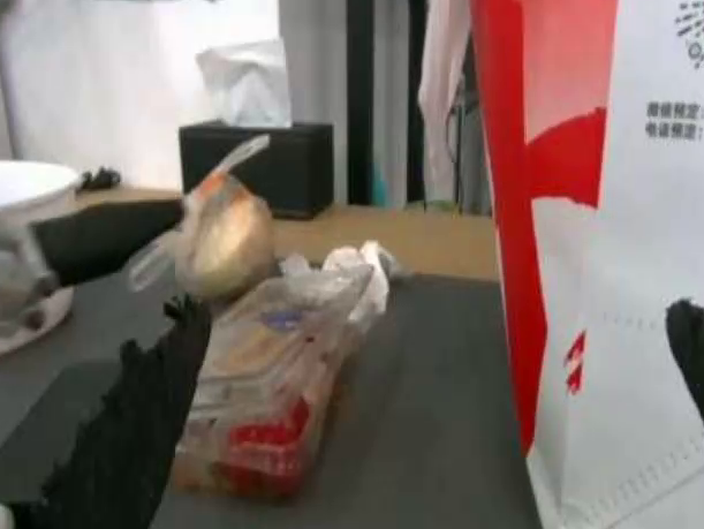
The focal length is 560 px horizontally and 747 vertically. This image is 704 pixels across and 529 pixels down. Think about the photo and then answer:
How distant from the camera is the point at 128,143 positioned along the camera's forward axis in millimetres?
1056

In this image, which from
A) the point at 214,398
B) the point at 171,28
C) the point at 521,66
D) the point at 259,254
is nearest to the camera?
the point at 521,66

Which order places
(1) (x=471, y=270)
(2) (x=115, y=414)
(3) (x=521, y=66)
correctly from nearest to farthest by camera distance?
(2) (x=115, y=414), (3) (x=521, y=66), (1) (x=471, y=270)

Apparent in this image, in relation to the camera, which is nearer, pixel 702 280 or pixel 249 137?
pixel 702 280

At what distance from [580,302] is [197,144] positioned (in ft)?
2.33

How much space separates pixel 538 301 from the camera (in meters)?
0.27

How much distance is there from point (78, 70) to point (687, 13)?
1.06m

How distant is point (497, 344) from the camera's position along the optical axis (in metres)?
0.47

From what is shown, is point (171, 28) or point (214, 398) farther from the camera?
point (171, 28)

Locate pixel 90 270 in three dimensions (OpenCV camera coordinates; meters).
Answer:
(-0.102, 0.002, 0.228)

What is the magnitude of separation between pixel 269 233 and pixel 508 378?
0.26 metres

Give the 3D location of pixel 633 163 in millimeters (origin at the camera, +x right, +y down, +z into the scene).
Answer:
(117, -32, 226)

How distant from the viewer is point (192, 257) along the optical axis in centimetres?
55.1

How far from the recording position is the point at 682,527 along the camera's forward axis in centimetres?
23.5

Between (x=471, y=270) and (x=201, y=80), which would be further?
(x=201, y=80)

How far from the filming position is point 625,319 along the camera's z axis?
0.768 feet

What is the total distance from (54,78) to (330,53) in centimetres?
50.2

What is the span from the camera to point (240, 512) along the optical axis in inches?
11.89

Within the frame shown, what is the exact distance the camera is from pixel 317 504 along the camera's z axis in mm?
308

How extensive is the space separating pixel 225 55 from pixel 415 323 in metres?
0.52

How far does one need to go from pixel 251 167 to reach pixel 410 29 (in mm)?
694

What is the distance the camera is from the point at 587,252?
24.0cm

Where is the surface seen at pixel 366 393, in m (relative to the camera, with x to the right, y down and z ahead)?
(0.011, 0.071, 0.405)
